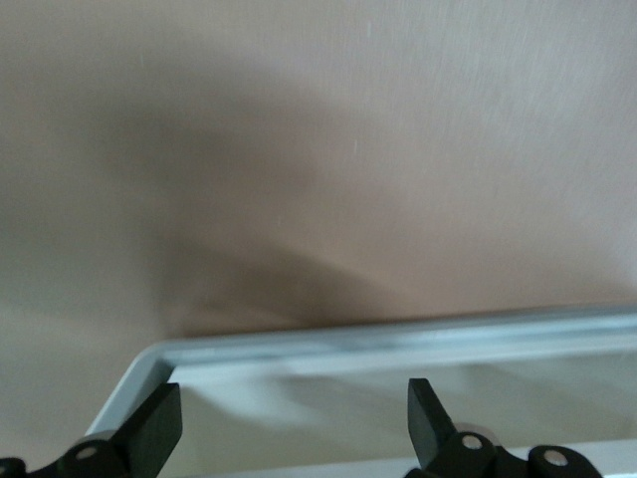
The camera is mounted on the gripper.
Estimate how far from the lens pixel (276, 180) is.
(A) 12 centimetres
(B) 18 centimetres
Answer:
B
So how far away from us is pixel (394, 427) in this picture?
(A) 20 centimetres
(B) 33 centimetres
(C) 13 centimetres
(D) 53 centimetres
Answer:
A
Determine the distance from pixel (104, 310) to pixel (346, 174).
(A) 40 centimetres
(B) 15 centimetres
(C) 65 centimetres
(D) 24 centimetres
Answer:
B
How much distance separates the camera from pixel (112, 350)?
(A) 42 centimetres
(B) 22 centimetres
Answer:
B
